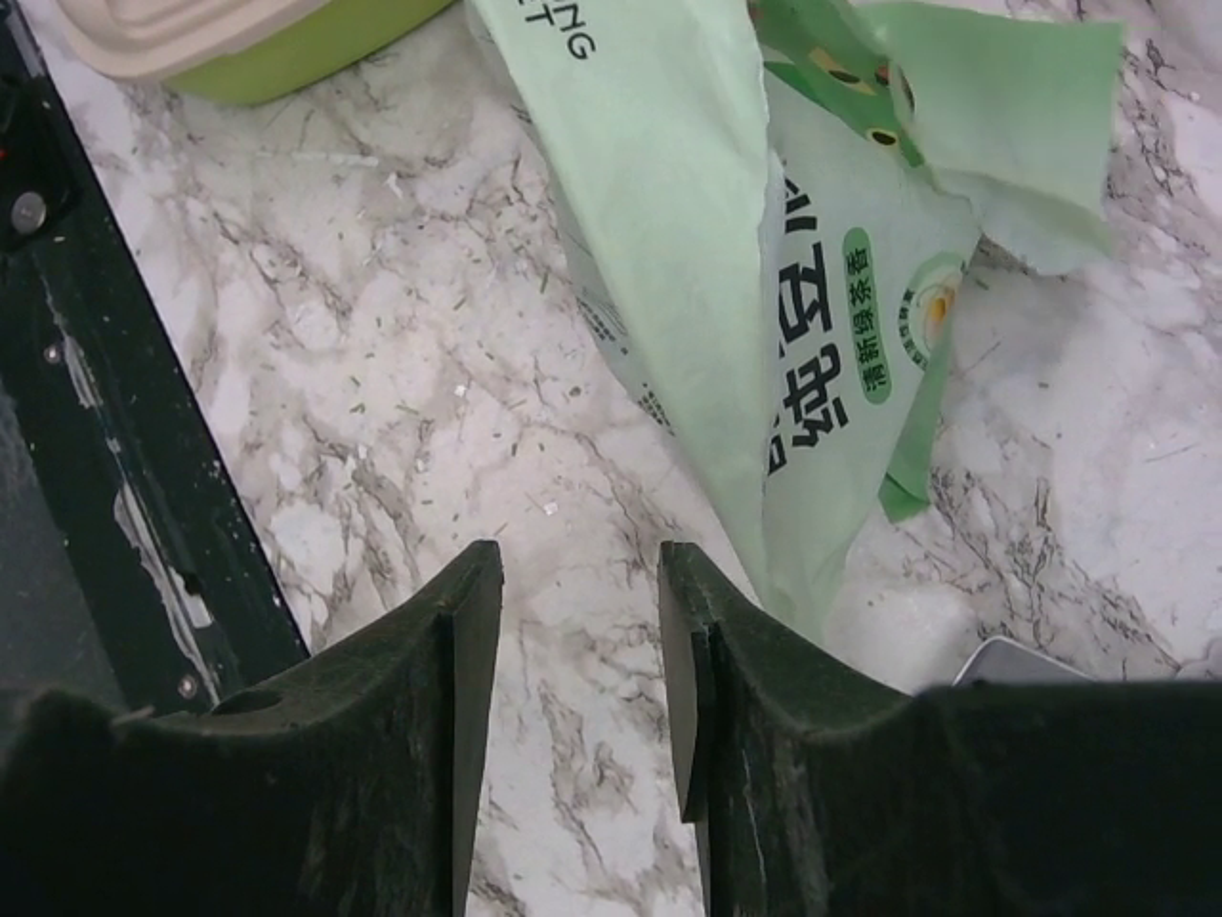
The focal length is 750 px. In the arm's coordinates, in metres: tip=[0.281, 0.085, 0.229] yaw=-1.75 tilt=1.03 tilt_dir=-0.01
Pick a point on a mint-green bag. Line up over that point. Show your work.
Mint-green bag: pixel (778, 191)
Going straight down, the gripper lands at: (720, 553)
Error right in the image ≈ 0.039 m
Error up in the image ≈ 0.086 m
Image right, in the arm's axes = (cos(yaw), sin(yaw)) = (cos(-1.75), sin(-1.75)) = (-0.178, -0.984)
Image up, in the arm's axes = (-sin(yaw), cos(yaw)) = (0.984, -0.178)
Move = error right × image right + error up × image up = 0.039 × (-0.178, -0.984) + 0.086 × (0.984, -0.178) = (0.078, -0.054) m
New position = tip + move = (0.281, 0.085) + (0.078, -0.054) = (0.359, 0.031) m
Distance to move = √(0.078² + (-0.054)²) = 0.095 m
Lined up already (within 0.02 m)? 0.095 ≥ 0.02, so no
